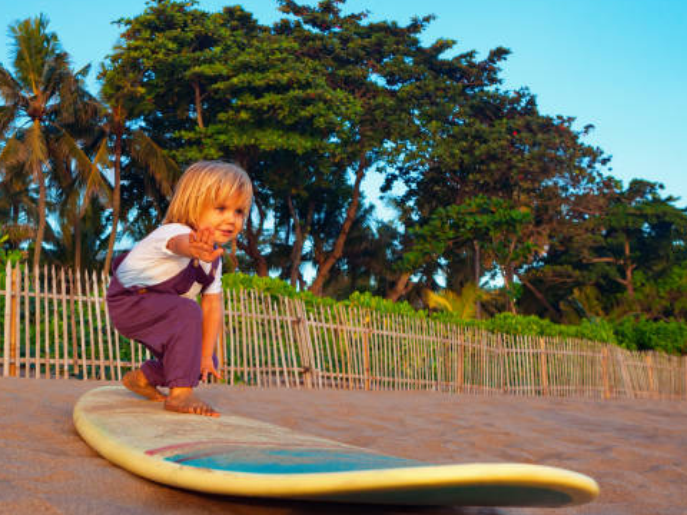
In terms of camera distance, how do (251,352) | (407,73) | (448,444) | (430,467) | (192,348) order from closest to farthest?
(430,467) → (192,348) → (448,444) → (251,352) → (407,73)

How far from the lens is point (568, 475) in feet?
3.99

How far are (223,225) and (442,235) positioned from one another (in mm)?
15468

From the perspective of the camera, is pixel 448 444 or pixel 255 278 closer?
pixel 448 444

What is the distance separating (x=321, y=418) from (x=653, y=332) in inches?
636

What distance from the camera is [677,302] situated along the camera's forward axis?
2458 cm

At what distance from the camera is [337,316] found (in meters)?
9.17

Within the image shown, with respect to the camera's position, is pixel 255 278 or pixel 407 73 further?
pixel 407 73

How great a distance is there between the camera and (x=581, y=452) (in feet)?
10.9

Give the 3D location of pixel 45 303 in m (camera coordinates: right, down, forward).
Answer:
(-3.17, 0.49, 6.96)

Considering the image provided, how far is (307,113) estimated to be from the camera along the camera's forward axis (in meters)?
19.4

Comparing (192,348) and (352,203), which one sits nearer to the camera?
(192,348)

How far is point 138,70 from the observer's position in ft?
71.2

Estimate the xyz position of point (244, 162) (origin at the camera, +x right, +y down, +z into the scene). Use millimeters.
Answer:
(-3336, -3204, 21715)

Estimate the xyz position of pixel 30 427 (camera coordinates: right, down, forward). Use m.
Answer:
(-1.24, 0.68, 2.61)

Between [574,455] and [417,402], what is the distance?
3.21m

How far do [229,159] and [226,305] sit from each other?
14.8m

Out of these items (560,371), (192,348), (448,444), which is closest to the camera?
(192,348)

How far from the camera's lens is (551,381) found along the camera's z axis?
42.1 feet

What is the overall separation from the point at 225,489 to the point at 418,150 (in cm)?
1982

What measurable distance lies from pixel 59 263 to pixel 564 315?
21019 millimetres

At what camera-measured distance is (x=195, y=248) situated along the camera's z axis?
237 centimetres

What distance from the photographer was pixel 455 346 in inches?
429
